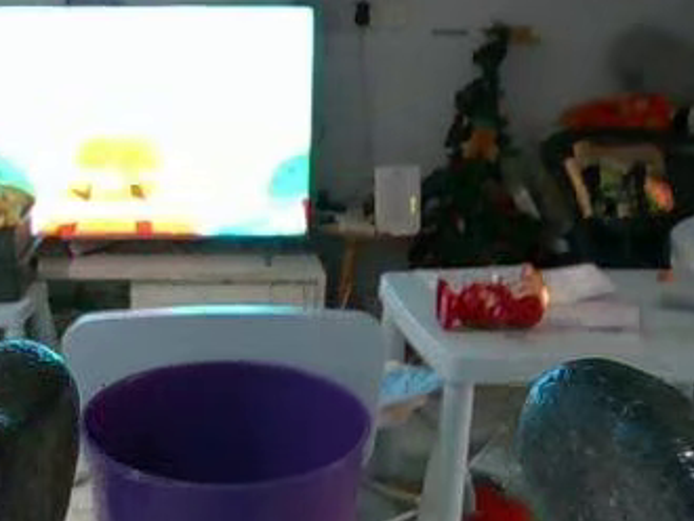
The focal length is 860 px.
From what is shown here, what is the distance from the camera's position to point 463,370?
1347 millimetres

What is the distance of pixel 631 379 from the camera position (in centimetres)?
9.1

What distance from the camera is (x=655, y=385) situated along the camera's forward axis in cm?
8.9

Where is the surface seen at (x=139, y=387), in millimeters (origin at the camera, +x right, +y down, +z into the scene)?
(-218, 132, 868)

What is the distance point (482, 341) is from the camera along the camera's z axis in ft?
4.652

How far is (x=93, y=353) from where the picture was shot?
92.1cm

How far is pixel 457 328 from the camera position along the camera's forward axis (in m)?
1.469

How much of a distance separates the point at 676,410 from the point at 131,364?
2.938ft

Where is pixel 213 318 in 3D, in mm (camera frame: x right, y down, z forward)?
(-152, 64, 946)

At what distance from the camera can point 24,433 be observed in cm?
7.4

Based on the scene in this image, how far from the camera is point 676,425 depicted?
81 millimetres

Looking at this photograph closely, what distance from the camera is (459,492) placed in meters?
1.402

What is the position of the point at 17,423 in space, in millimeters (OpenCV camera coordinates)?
(-30, 15, 75)
